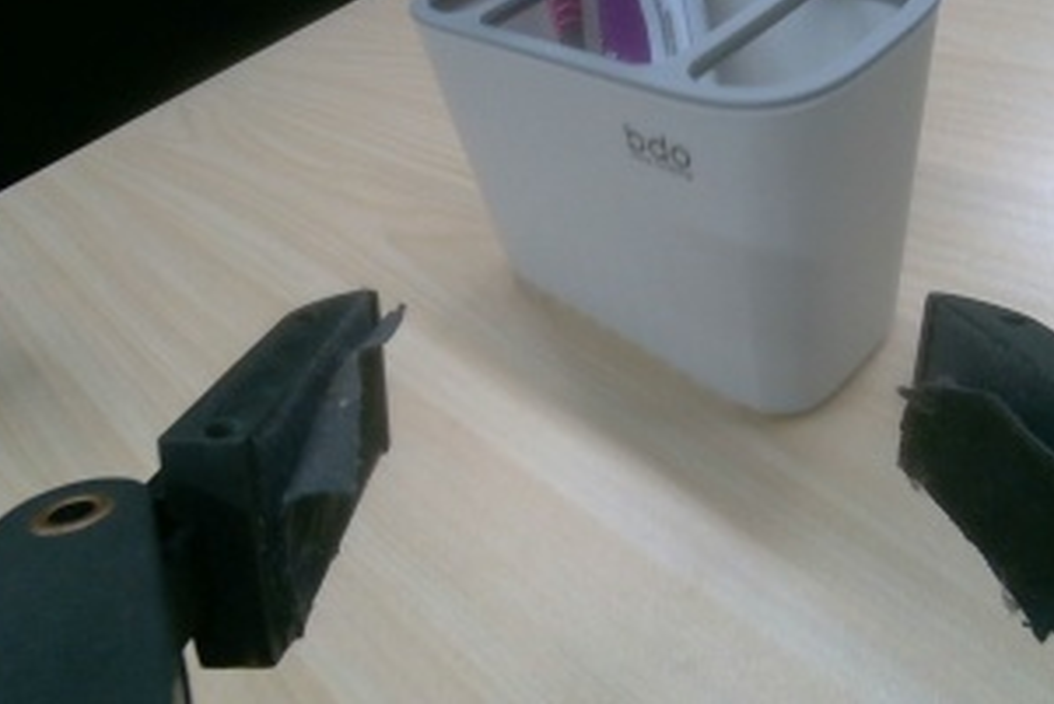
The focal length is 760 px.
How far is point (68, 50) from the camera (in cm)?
49.9
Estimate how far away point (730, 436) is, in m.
0.232
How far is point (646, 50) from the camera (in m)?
0.226
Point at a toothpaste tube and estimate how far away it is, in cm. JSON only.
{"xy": [653, 12], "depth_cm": 21.9}
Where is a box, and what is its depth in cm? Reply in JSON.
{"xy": [695, 176], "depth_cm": 17.6}
